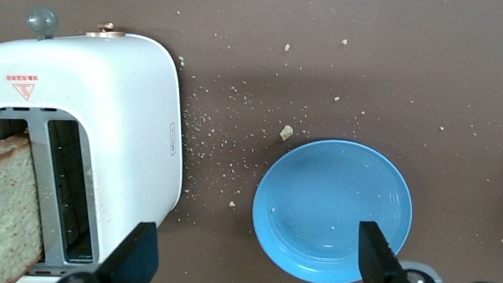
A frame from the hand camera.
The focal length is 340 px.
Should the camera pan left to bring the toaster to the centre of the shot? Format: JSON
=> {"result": "yes"}
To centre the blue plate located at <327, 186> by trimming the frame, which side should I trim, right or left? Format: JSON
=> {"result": "left"}
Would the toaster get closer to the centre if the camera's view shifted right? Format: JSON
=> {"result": "no"}
